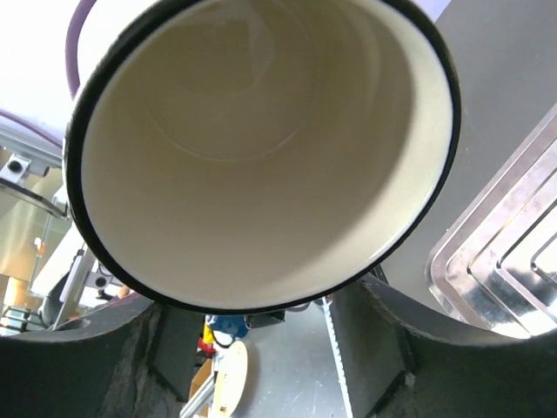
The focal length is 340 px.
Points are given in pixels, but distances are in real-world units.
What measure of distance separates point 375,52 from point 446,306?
1.125ft

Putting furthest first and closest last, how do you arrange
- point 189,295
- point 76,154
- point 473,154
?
point 473,154
point 189,295
point 76,154

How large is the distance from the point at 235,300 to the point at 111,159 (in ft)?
0.158

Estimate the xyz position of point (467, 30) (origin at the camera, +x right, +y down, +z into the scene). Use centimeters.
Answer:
(28.6, -27.5, 50.9)

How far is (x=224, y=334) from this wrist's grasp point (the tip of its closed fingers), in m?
0.726

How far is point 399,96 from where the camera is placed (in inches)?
3.47

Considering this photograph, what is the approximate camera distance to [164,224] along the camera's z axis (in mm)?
98

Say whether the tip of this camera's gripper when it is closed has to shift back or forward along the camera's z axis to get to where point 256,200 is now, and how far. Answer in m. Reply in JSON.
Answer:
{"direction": "back", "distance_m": 0.033}

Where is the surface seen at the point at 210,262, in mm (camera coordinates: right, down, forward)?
(-20, 15, 99)

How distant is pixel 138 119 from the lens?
0.327ft

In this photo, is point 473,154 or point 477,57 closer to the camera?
point 473,154

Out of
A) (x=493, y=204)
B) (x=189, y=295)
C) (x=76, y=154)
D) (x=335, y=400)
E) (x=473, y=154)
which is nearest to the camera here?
(x=76, y=154)

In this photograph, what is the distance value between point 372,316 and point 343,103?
2.52 inches

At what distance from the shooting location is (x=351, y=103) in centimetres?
10.4

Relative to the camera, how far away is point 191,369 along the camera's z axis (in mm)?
115

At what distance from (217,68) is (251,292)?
0.228 ft

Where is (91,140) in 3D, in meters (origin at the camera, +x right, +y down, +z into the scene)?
(-0.035, -0.013, 0.063)

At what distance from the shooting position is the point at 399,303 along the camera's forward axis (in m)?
0.089

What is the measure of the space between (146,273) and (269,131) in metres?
0.064

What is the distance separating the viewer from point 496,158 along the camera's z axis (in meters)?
0.379

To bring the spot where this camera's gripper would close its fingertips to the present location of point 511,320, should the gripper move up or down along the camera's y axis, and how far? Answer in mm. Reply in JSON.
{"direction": "down", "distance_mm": 77}

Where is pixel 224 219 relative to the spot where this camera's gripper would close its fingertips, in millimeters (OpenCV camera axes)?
(-14, -18, -39)

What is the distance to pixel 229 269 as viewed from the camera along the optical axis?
0.100 meters

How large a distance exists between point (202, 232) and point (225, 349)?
79.0 cm

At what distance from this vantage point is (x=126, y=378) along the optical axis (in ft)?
0.211

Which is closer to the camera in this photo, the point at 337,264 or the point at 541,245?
the point at 337,264

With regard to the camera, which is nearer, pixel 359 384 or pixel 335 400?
pixel 359 384
